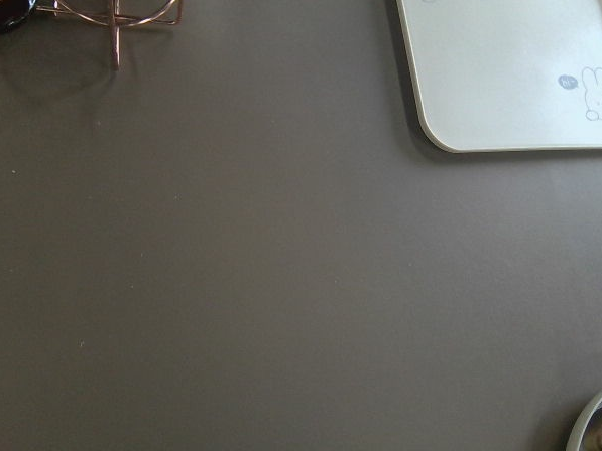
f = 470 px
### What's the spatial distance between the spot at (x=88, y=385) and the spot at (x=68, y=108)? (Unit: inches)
7.5

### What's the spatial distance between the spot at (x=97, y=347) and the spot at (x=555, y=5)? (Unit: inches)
22.6

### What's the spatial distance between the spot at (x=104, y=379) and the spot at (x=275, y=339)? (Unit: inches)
4.6

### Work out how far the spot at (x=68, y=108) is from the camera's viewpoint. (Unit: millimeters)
332

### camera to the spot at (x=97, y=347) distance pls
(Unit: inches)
12.1

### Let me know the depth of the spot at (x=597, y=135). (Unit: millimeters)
503

